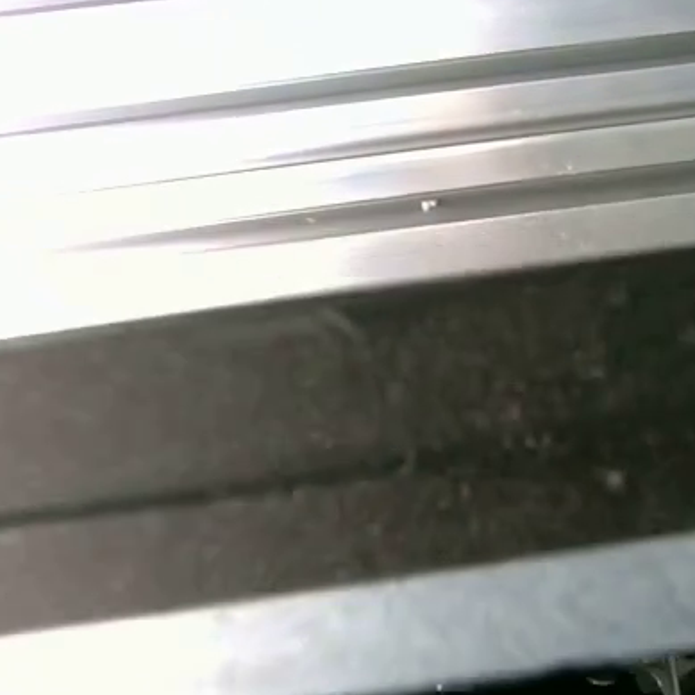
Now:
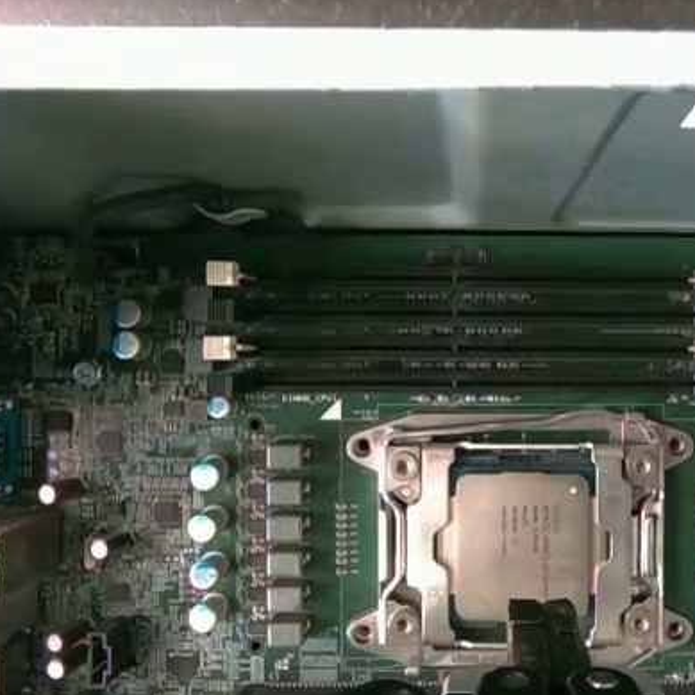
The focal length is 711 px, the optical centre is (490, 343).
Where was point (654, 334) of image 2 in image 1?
hidden
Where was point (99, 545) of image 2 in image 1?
out of view
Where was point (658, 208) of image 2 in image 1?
hidden
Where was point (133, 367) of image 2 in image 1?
hidden
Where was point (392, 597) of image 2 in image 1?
out of view
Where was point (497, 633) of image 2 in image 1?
out of view
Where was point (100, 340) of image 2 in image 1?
out of view
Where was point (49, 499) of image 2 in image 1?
out of view
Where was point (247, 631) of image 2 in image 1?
out of view
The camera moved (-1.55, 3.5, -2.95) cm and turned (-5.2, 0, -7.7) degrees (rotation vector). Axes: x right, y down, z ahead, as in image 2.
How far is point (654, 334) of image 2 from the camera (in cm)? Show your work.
Same point in image 1: hidden, so can't triangulate
Depth by eye ≈ 20.9 cm
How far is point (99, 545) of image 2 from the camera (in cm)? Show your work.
Same point in image 1: out of view, so can't triangulate
Depth by eye ≈ 19.7 cm
